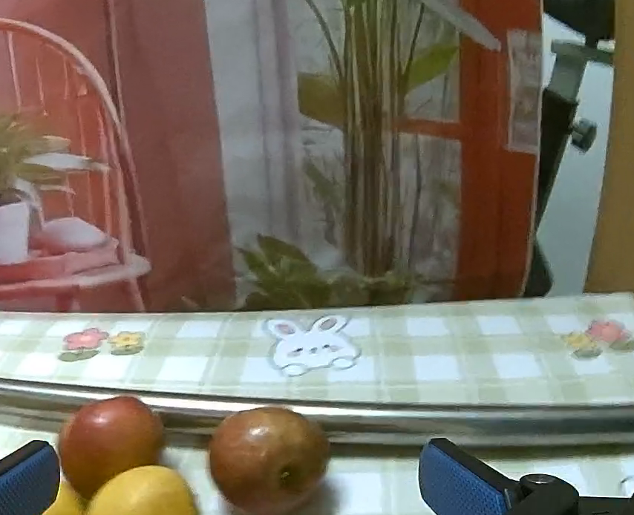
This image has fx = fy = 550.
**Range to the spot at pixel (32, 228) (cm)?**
Close to 67.2 cm.

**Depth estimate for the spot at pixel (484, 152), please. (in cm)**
It's 66.2 cm away.

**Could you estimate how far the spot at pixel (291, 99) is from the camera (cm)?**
Depth: 63.0 cm.

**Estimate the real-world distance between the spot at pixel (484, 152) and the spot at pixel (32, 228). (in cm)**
Estimated: 59.2 cm.

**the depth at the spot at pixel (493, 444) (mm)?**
The spot at pixel (493, 444) sits about 330 mm away.

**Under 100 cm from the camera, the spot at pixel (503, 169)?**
Yes

